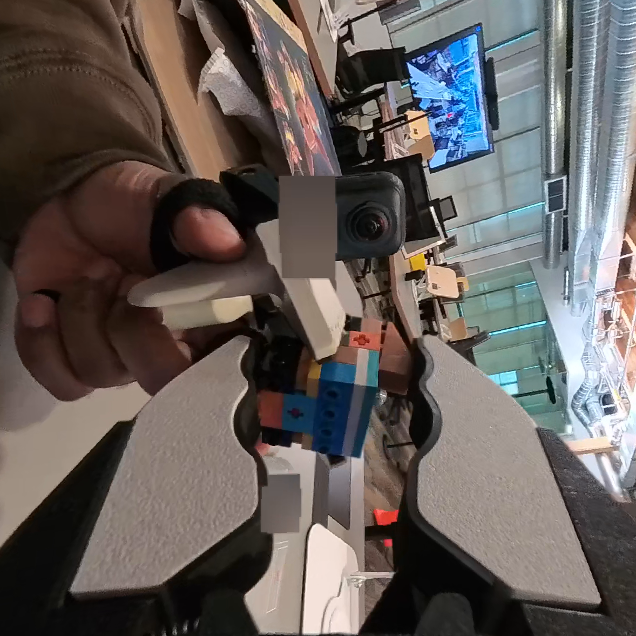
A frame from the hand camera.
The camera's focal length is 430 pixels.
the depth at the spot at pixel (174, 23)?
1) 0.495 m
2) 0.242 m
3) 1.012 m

1

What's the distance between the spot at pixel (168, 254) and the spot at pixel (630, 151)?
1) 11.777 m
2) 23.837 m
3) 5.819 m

3

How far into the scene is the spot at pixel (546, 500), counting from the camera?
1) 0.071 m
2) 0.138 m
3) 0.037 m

1

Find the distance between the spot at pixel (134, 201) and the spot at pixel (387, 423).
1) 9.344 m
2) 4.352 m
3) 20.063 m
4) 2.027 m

2

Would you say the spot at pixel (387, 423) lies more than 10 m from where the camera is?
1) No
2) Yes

1

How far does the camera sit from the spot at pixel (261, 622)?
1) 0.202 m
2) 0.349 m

2

